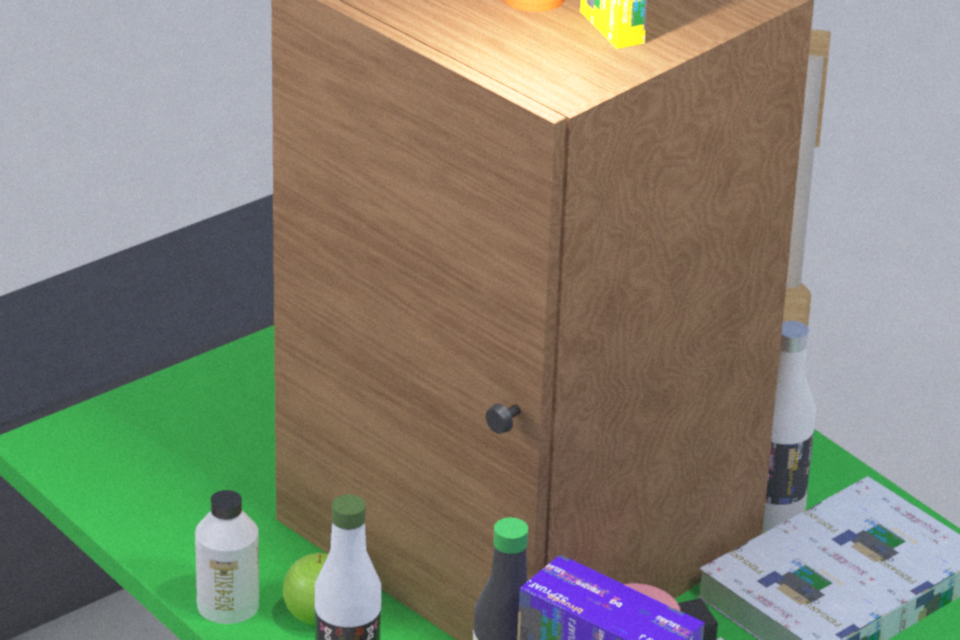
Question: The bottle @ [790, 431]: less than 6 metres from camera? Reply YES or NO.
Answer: YES

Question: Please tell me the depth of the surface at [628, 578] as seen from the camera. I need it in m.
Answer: 3.03 metres

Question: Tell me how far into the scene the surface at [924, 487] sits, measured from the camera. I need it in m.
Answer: 4.80 metres

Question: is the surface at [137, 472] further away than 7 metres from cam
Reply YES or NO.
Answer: NO

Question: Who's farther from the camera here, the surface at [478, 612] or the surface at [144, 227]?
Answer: the surface at [144, 227]

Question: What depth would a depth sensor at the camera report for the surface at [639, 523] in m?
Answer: 3.00 metres

